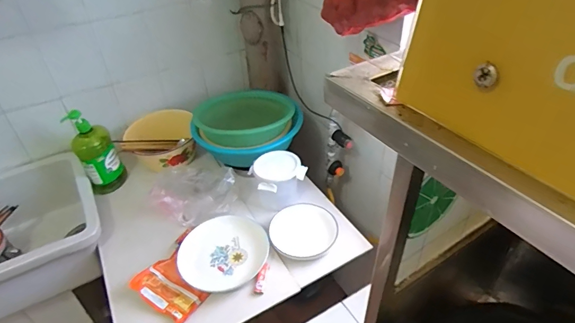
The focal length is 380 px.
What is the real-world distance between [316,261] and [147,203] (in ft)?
1.591

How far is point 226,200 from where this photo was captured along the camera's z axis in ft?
3.442

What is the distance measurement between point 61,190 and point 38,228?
0.421ft

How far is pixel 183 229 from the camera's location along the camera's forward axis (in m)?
1.016

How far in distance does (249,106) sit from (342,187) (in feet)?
1.383

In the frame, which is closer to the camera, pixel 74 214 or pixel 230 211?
pixel 230 211

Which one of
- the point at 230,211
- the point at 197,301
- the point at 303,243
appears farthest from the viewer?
the point at 230,211

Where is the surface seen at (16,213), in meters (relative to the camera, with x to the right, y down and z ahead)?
(-0.786, 0.151, 1.127)

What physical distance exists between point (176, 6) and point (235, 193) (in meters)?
0.624

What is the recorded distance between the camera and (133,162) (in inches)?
46.78

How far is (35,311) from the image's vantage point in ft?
3.437

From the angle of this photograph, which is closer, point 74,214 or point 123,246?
point 123,246

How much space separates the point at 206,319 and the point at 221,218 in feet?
0.858

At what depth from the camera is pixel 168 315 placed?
2.785 ft

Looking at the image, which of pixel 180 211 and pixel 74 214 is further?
pixel 74 214

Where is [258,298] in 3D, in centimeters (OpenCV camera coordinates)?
(-6.4, 31.0, 86.8)

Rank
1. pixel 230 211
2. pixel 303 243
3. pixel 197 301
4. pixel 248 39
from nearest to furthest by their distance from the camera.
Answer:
1. pixel 197 301
2. pixel 303 243
3. pixel 230 211
4. pixel 248 39

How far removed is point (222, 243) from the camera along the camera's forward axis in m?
0.982

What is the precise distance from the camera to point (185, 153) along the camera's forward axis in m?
1.187

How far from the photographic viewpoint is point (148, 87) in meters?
1.276

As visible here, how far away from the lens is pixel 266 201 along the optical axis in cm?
106.2

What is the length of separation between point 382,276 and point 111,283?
77.7 cm

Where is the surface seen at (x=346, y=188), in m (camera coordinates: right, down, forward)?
(0.204, 0.093, 1.324)
